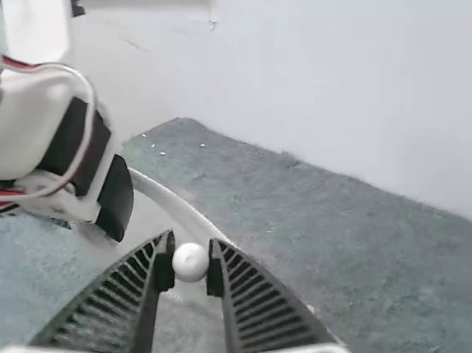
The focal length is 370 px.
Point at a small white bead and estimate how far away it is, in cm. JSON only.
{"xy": [190, 261], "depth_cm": 11.9}
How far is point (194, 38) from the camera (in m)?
0.604
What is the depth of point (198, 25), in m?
0.588
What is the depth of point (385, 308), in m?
0.315
